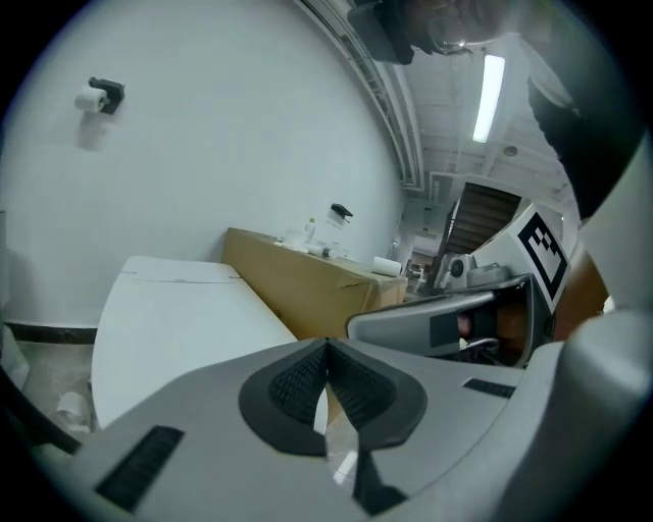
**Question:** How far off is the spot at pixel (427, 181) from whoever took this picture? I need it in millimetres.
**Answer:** about 2855 millimetres

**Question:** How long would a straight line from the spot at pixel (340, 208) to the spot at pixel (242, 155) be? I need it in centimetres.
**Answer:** about 93.6 centimetres

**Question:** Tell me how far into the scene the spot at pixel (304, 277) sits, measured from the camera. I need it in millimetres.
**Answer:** about 384 millimetres

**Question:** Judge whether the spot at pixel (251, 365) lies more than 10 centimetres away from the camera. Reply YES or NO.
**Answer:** NO

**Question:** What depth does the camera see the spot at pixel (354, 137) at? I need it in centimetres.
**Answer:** about 135.2 centimetres

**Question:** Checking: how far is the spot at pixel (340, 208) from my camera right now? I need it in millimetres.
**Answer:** about 1397 millimetres

